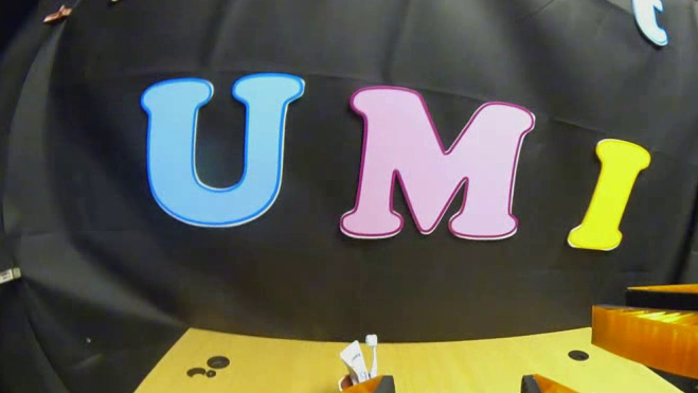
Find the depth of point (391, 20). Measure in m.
The camera sees point (391, 20) at a depth of 0.578 m.

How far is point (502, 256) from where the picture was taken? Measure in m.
The z-distance from the camera to point (502, 256) is 0.657 m.

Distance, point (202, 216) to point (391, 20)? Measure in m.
In the real scene, point (202, 216) and point (391, 20) are separated by 0.551 m, point to point.

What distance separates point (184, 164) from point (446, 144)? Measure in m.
Going straight from point (184, 164) to point (446, 144) covers 0.512 m.

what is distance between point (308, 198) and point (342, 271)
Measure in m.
Measured in 3D, the distance from point (308, 198) to point (342, 271) is 0.182 m.

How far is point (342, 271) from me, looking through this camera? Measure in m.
From where the picture was taken, point (342, 271) is about 0.679 m away.

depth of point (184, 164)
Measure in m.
Seen from the camera, point (184, 164) lies at a depth of 0.621 m.

